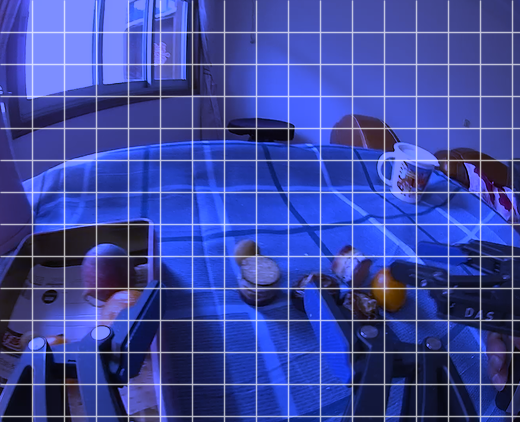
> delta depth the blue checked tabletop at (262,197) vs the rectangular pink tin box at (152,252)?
19.3 cm
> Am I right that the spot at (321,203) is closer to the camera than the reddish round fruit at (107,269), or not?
No
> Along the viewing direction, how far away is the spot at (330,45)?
191.6 cm
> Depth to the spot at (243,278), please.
18.5 cm
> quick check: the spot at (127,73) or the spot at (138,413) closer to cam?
The spot at (138,413)
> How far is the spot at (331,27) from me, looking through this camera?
181.7 cm
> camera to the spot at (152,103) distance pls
151.1 cm
